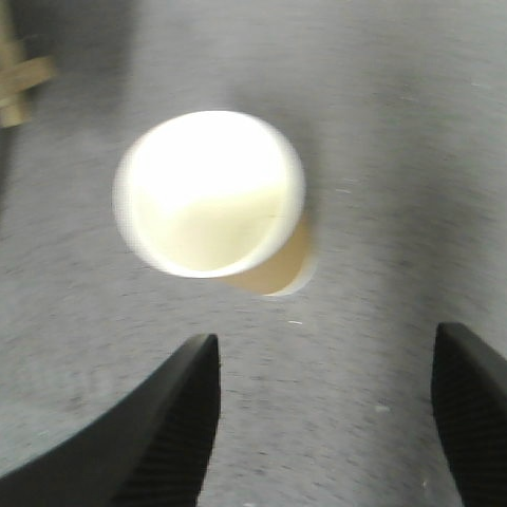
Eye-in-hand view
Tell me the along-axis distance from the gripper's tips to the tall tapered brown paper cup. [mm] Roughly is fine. 178
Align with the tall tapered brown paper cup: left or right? left
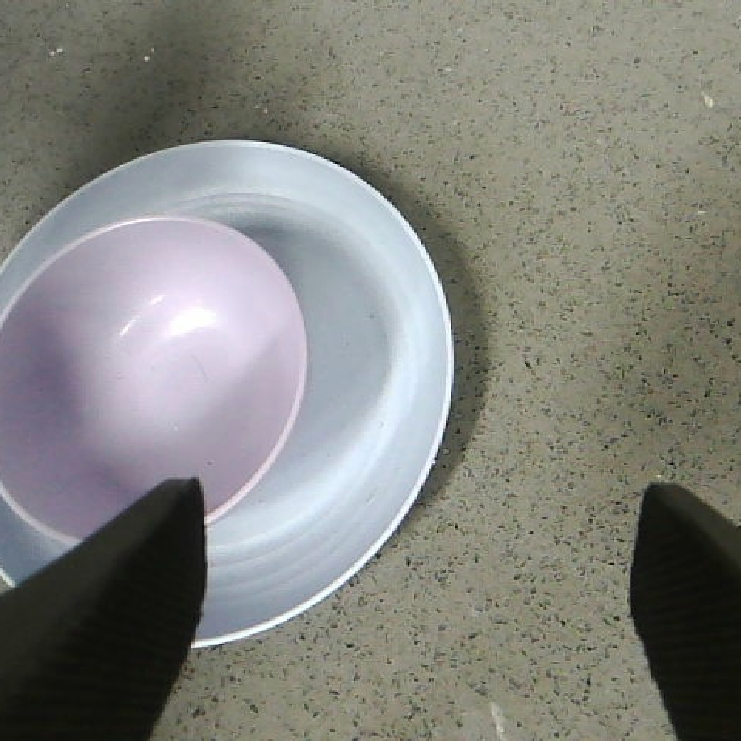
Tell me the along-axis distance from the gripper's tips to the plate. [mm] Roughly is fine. 183
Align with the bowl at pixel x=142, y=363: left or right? left
